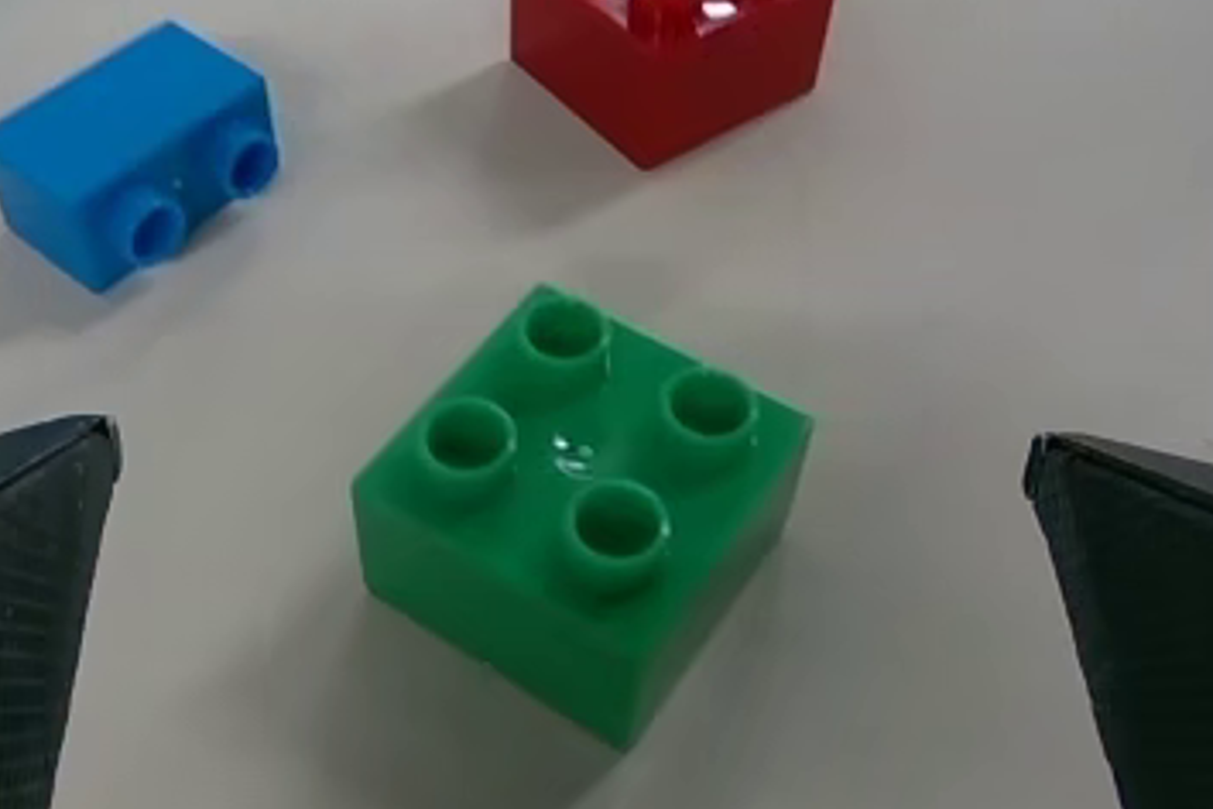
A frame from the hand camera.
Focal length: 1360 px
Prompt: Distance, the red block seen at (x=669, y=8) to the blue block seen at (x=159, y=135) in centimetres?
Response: 6.4 cm

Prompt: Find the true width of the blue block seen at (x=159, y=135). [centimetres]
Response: 3.5 cm

